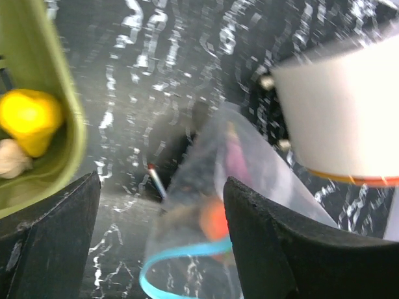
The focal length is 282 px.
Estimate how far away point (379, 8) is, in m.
0.60
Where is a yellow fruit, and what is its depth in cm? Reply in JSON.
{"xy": [28, 117], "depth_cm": 31.6}
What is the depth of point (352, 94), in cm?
33.9
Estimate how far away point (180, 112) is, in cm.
47.8
